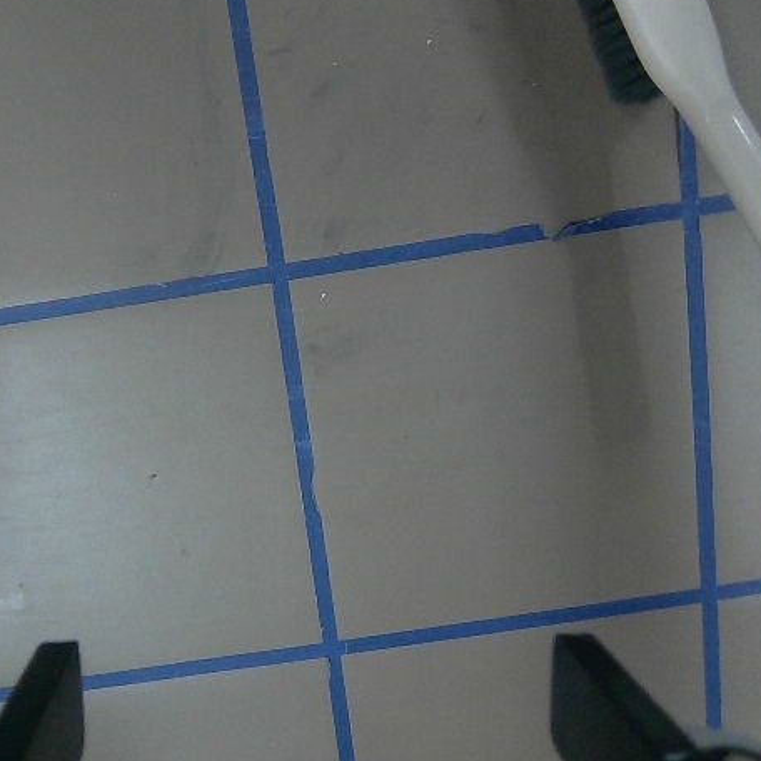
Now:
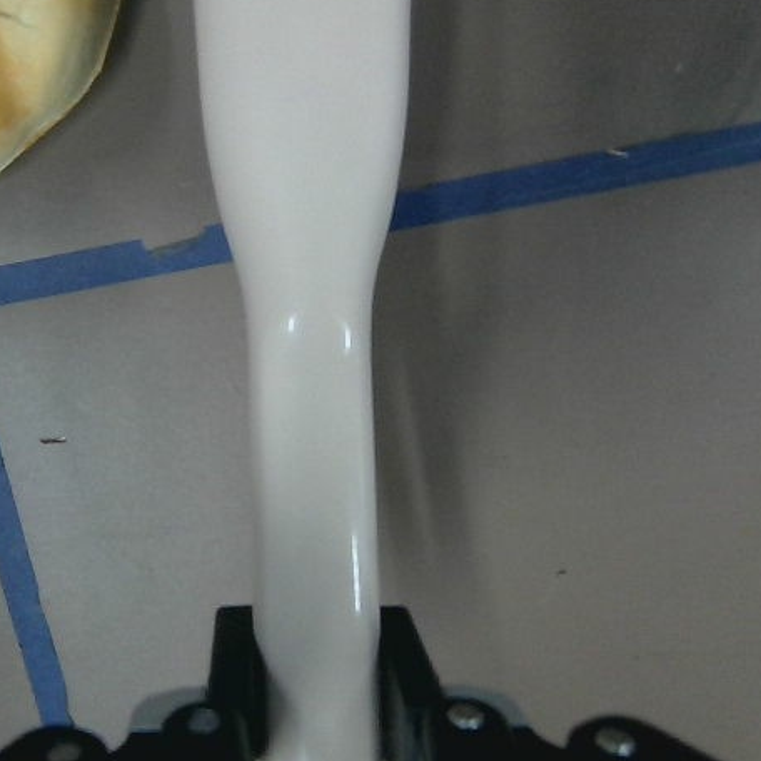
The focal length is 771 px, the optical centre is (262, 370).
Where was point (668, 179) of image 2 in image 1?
[185, 296]
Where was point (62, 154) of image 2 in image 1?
out of view
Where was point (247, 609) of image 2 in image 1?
on the gripper
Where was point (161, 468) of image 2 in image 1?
out of view
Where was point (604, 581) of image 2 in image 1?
[175, 480]
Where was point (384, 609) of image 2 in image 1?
on the gripper
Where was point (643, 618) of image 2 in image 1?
[196, 500]
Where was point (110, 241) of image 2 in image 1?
out of view
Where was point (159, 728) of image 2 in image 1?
on the gripper
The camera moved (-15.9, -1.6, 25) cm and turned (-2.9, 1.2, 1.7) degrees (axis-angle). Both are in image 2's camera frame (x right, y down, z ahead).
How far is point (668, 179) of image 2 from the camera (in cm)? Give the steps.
In image 1: (185, 296)
Lens distortion: small
Without the rotation = (185, 296) rotated by (2.9, -1.2, -1.7) degrees = (165, 259)
Disparity in x = 165 − 668 = -503 px
Pixels from centre = 165 − 262 = -97 px
Depth = (focal length × move right − pixels from centre × move ahead) / disparity = (771 × (-15.9) − (-97) × 25) / (-503) = (-12258.9 − (-2425)) / (-503) = -9833.9 / (-503) = 19.6 cm
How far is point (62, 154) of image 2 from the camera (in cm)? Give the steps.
In image 1: out of view, so can't triangulate
Depth by eye ≈ 19.2 cm
